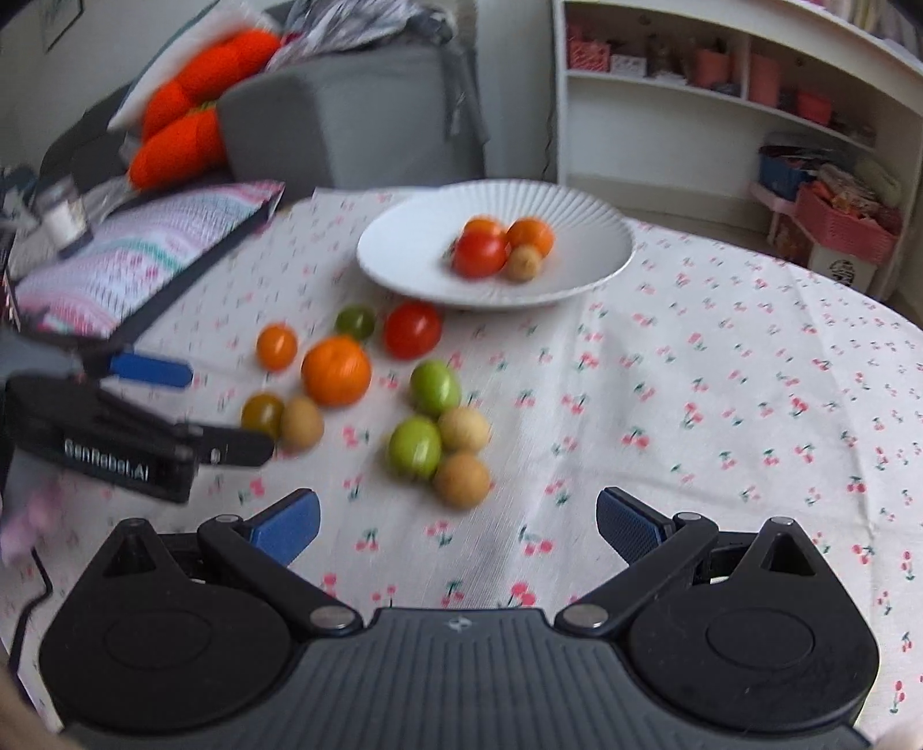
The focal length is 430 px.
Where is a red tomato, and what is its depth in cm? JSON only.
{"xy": [415, 323], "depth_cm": 26.0}
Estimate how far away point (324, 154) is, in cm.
46.5
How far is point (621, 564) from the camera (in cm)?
16.9
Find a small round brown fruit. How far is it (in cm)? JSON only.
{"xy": [524, 264], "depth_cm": 29.7}
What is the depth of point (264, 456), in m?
0.184
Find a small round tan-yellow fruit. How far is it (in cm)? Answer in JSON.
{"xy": [462, 480], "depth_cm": 18.8}
